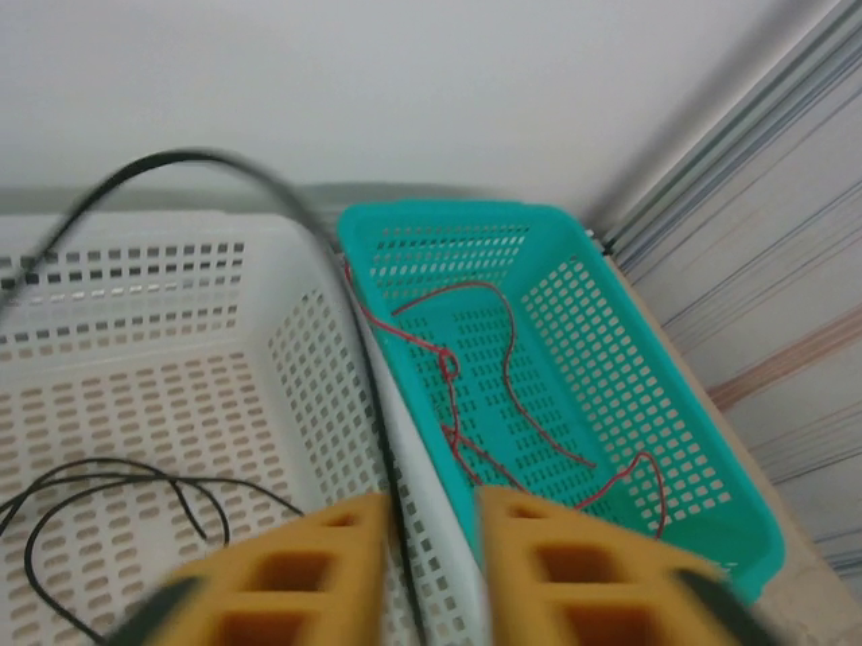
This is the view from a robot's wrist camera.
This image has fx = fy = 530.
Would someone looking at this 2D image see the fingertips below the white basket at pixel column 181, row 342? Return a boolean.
True.
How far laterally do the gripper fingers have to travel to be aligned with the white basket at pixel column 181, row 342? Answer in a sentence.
Relative to the jaws, the side-to-side position of the white basket at pixel column 181, row 342 is 17.8cm to the left.
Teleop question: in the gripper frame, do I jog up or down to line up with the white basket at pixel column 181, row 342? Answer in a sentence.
For pointing at the white basket at pixel column 181, row 342, the required vertical shift in the gripper frame is down.
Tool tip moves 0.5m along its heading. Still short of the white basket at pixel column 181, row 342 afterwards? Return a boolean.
False
